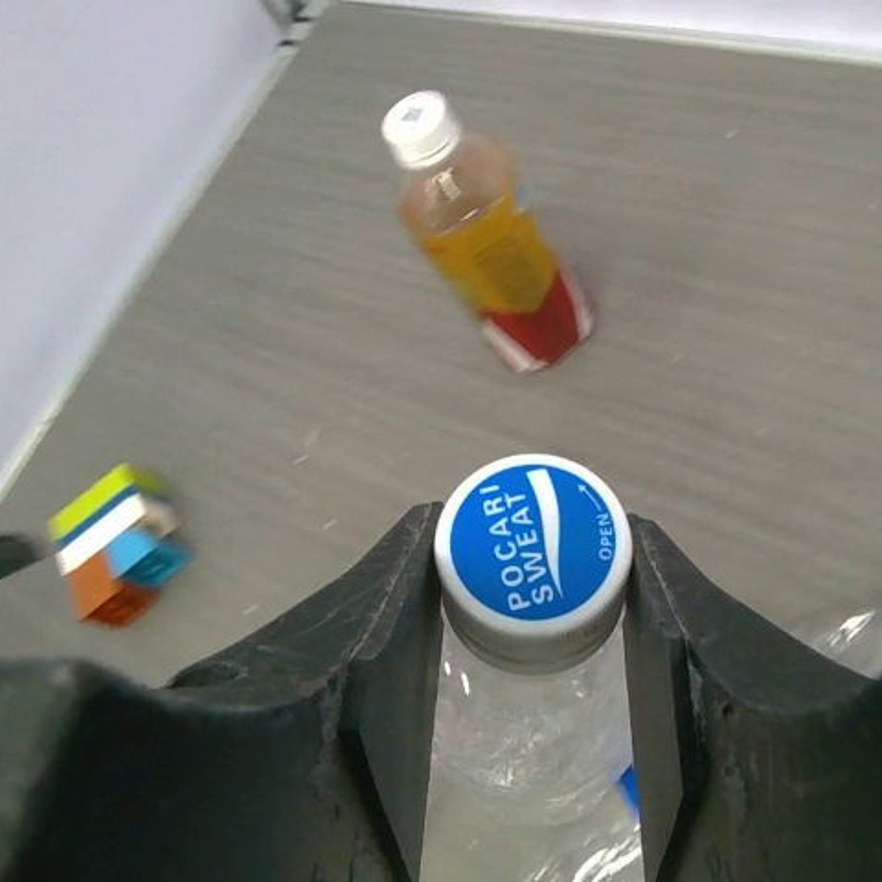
The span of the white bottle cap at x=531, y=546 from edge to edge is 0.03 meters.
The physical width of the orange tea bottle comes out to 0.06 meters.
The distance from the camera to the orange tea bottle is 0.38 meters.
The distance between the lens and the white bottle cap at x=531, y=546 is 0.12 meters.
